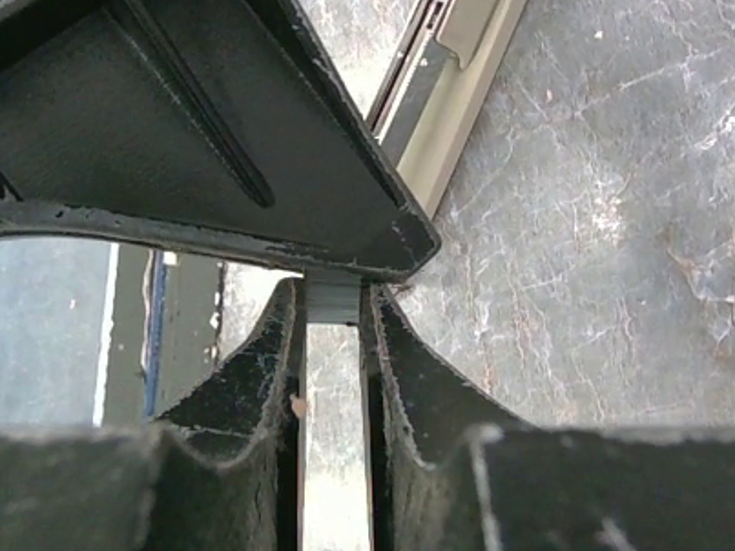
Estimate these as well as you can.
Prompt: distance camera the spot at pixel (296, 457)
A. 28.9 centimetres B. 16.4 centimetres C. 50.7 centimetres D. 9.3 centimetres
Response: D

Prompt: How far away from the viewer does the spot at pixel (216, 168) sit?
A. 17.7 centimetres B. 12.5 centimetres
Response: B

Prompt: Which has the lower depth value, the spot at pixel (551, 411) or the spot at pixel (407, 192)?
A. the spot at pixel (551, 411) B. the spot at pixel (407, 192)
Response: B

Prompt: Judging from the image, how far is the spot at pixel (216, 168) from the spot at pixel (296, 457)?
A. 19.9 centimetres B. 5.6 centimetres C. 37.6 centimetres D. 10.5 centimetres
Response: B

